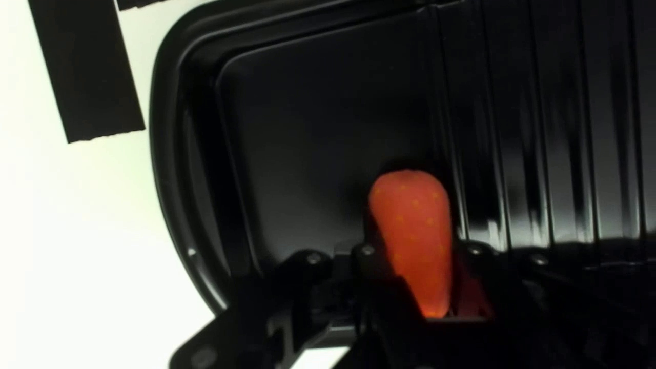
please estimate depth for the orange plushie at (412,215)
144 mm.
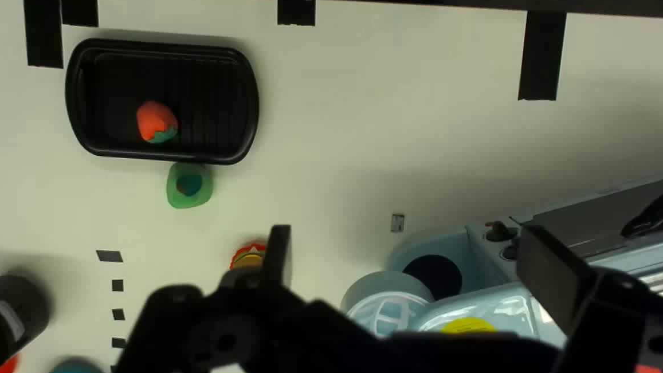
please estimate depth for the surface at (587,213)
498 mm.
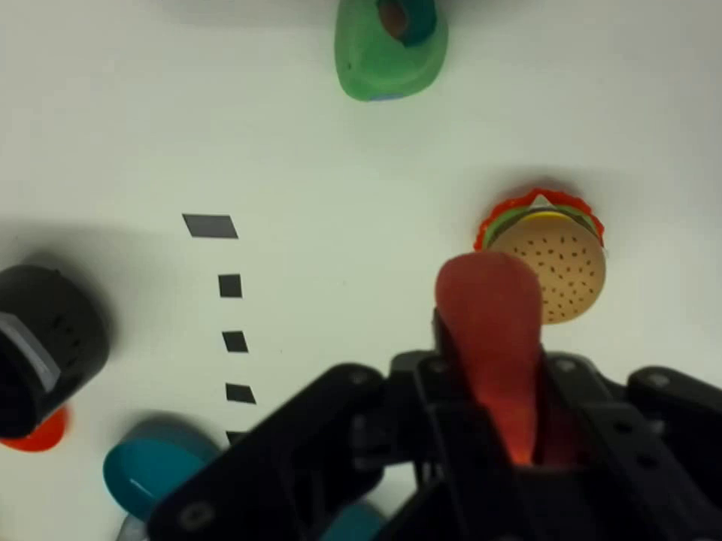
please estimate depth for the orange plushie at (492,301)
152 mm.
